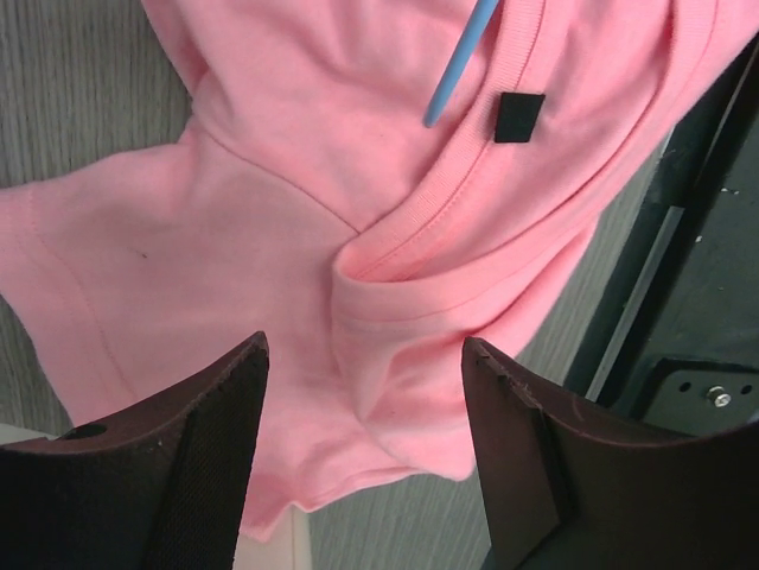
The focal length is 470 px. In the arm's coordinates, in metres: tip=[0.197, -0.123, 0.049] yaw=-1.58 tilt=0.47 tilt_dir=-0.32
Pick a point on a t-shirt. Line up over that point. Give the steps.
T-shirt: at (336, 226)
Spot straight below the gripper: (364, 324)
Gap right in the image ≈ -0.007 m
Gap up in the image ≈ 0.030 m
Image right, in the arm's axes = (cos(yaw), sin(yaw)) = (cos(-1.58), sin(-1.58)) = (-0.009, -1.000)
Image up, in the arm's axes = (-sin(yaw), cos(yaw)) = (1.000, -0.009)
Move = gap right × image right + gap up × image up = -0.007 × (-0.009, -1.000) + 0.030 × (1.000, -0.009) = (0.030, 0.007) m
New position = tip + move = (0.197, -0.123) + (0.030, 0.007) = (0.227, -0.116) m
Length of the move = √(0.030² + 0.007²) = 0.031 m
Already lined up (within 0.02 m)? 0.031 ≥ 0.02, so no
